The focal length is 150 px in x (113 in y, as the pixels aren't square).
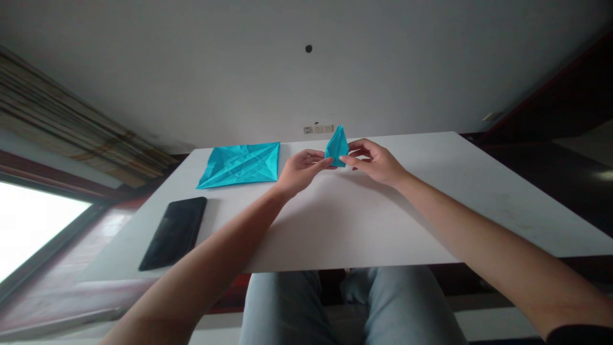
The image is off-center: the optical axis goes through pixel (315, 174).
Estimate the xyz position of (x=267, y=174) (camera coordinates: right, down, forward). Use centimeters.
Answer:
(-12.9, -0.1, 39.7)

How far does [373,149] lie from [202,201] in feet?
1.313

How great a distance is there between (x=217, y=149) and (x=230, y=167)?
0.109m

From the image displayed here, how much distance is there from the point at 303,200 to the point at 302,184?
0.072 m

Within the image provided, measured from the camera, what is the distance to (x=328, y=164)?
0.297 meters

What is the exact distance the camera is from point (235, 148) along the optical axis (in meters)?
0.477

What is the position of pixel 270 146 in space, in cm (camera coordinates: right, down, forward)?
(-14.7, -12.3, 48.1)

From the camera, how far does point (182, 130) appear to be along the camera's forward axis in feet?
4.170

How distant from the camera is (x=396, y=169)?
265mm

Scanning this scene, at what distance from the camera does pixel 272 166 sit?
0.414m

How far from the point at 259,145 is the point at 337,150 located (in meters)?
0.311

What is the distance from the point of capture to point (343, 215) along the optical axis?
0.979 ft

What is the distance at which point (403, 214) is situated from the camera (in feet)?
0.953

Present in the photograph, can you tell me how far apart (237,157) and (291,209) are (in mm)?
296

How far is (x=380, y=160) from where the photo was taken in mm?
268

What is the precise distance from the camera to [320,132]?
1.263 m

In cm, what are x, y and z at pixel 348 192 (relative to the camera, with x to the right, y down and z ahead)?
(7.3, 5.3, 33.4)
